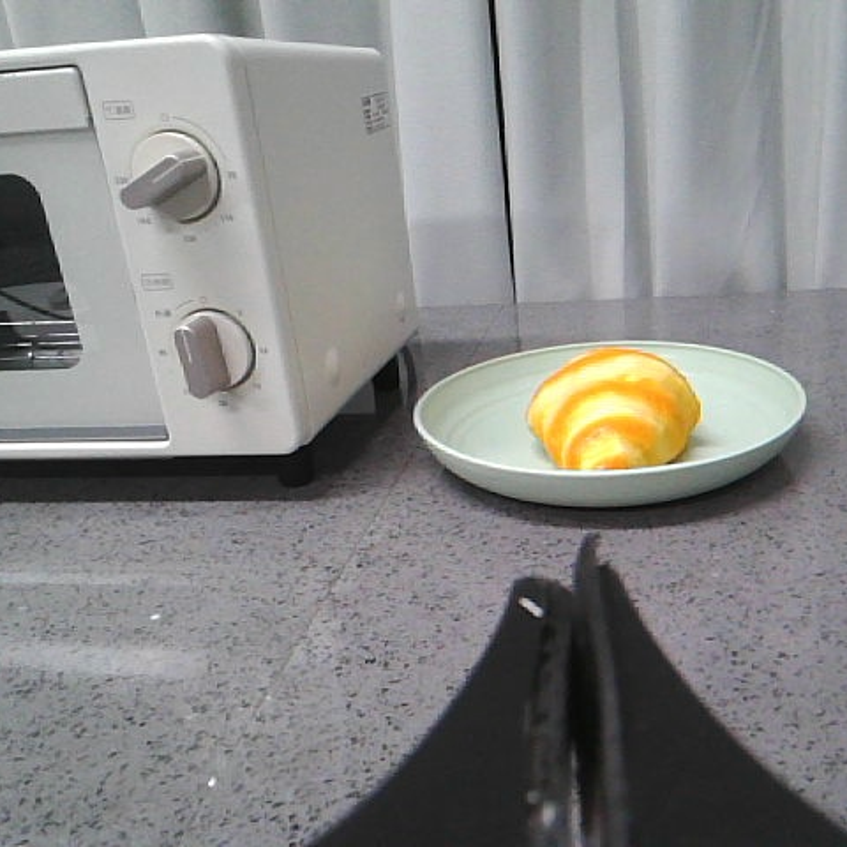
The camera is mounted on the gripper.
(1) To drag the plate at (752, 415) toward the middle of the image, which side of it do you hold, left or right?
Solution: left
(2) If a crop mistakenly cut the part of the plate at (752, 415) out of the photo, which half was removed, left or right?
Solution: right
